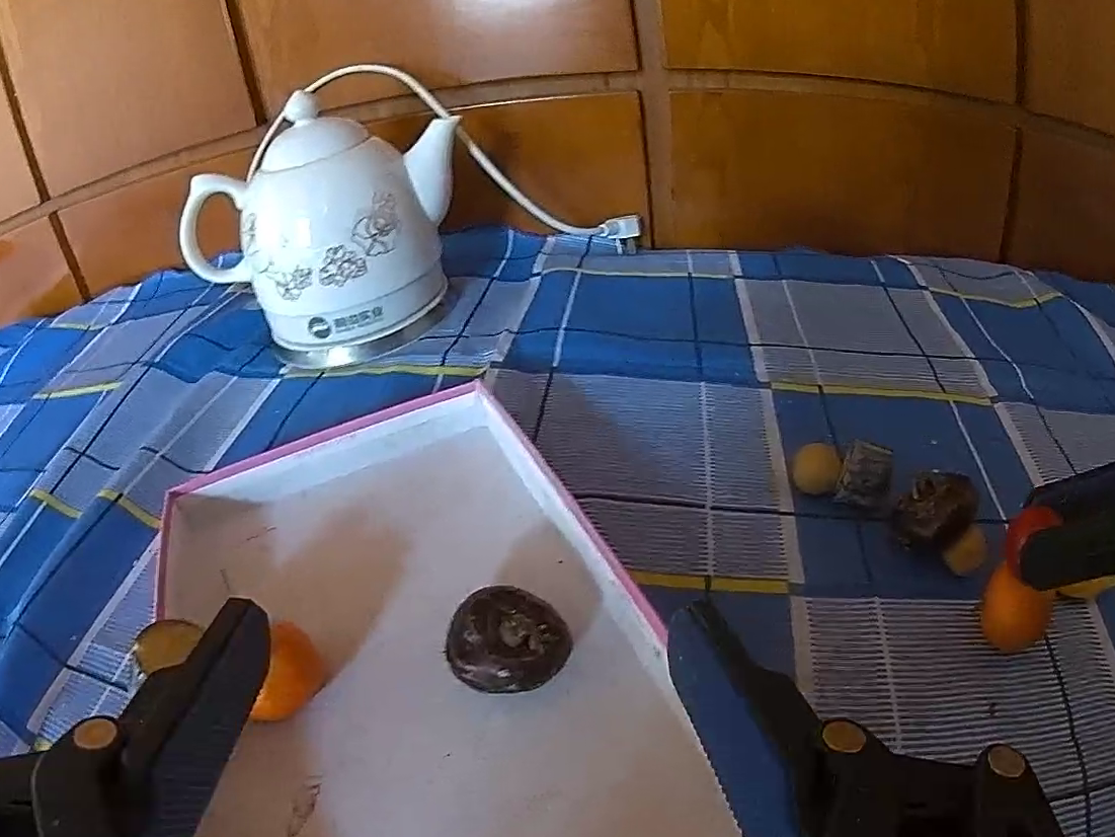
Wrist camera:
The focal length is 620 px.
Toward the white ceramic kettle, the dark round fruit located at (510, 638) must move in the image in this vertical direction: up.
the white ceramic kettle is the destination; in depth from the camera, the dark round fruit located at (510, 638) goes farther
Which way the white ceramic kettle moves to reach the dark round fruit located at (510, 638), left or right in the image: right.
